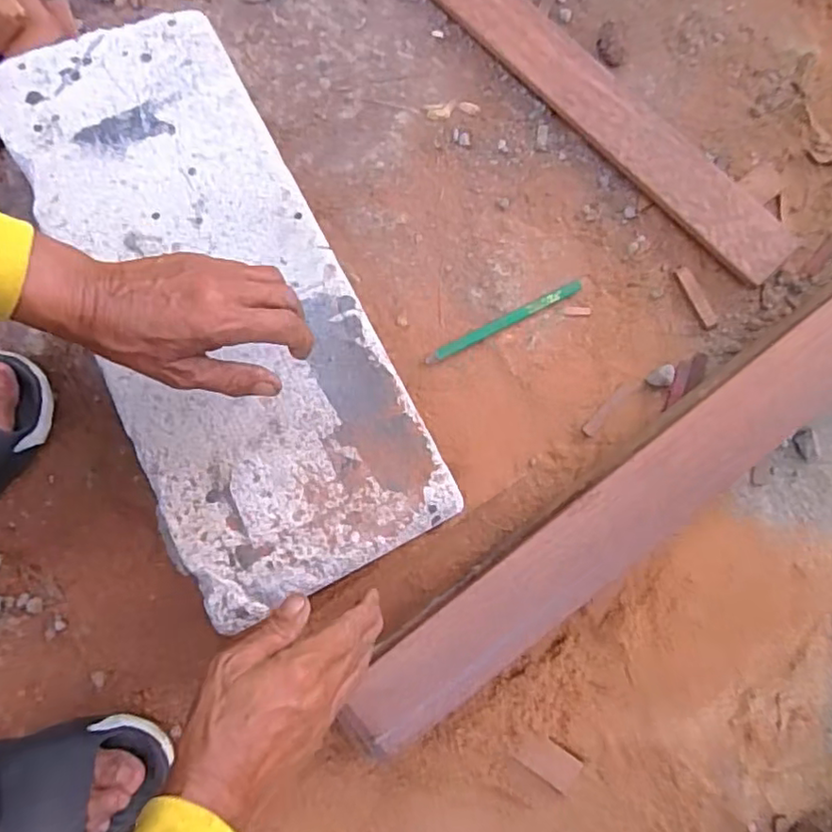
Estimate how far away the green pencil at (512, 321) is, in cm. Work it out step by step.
Edge pixels: (427, 361), (581, 284)
Actual span across the line of sight ≈ 16.5 cm
Span in the image = √((581 - 427)² + (361 - 284)²) = 172 px
Focal length ≈ 610 px
Distance = focal length × actual span / span in the image = 610 × 16.5 / 172 = 58.5 cm
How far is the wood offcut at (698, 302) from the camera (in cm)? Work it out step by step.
Edge pixels: (680, 267), (714, 328)
Actual span across the line of sight ≈ 6.8 cm
Span in the image = √((714 - 680)² + (328 - 267)²) = 70 px
Distance = focal length × actual span / span in the image = 610 × 6.8 / 70 = 59.3 cm
